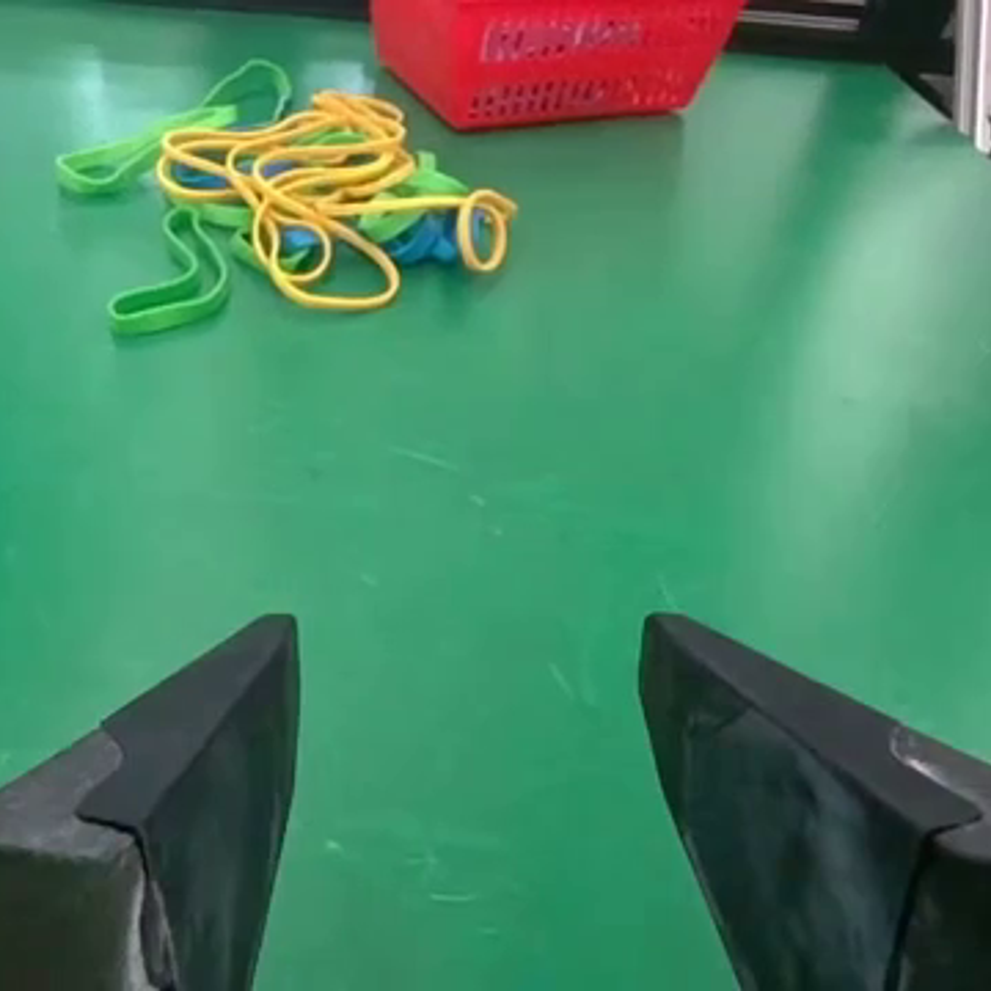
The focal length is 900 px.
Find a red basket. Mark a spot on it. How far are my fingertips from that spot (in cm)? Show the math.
Where the fingertips would meet: at (470, 659), depth ≈ 11.0 cm
Red basket: at (505, 64), depth ≈ 36.5 cm
Forward = object depth - fingertip depth = 36.5 - 11.0 = 25.5 cm
Right of the fingertips ≈ 3.8 cm
Down from the fingertips ≈ -20.0 cm
Straight-line distance = sqrt(forward^2 + right^2 + down^2) = sqrt(25.5^2 + 3.8^2 + (-20.0)^2) = 32.6 cm
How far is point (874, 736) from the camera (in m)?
0.072
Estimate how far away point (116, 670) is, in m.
0.177
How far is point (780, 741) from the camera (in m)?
0.074
